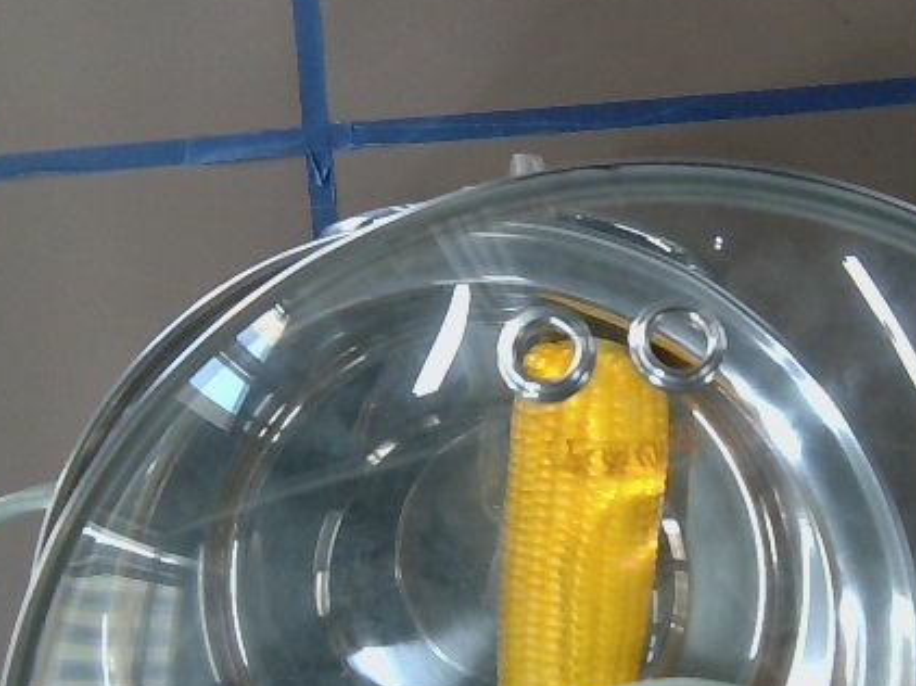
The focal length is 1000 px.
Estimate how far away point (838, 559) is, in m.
0.28
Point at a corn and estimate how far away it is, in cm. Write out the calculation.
Position in the image: (589, 452)
Edges: (504, 542), (653, 553)
Size in the image = sqrt((653 - 504)^2 + (553 - 542)^2) = 149 px
True size: about 4.3 cm
Distance from the camera = focal length * true size / size in the image = 1000 * 4.3 / 149 = 28.9 cm
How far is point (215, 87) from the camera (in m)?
0.39
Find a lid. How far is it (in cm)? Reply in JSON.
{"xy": [550, 437], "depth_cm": 28.6}
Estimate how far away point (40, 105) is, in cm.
38.4
